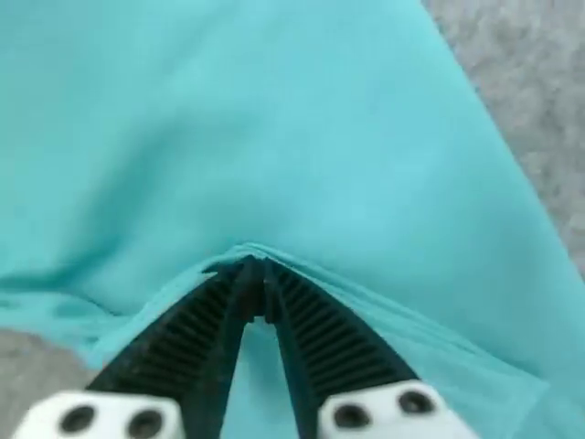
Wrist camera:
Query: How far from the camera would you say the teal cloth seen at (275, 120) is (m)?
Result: 0.109 m.
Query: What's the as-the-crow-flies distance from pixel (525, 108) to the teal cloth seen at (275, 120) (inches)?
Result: 2.6 in.
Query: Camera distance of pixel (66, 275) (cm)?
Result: 12.4 cm.
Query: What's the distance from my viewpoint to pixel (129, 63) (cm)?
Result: 10.4 cm.
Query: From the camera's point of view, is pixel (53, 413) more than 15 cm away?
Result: No.
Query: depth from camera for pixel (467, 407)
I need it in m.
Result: 0.138 m.
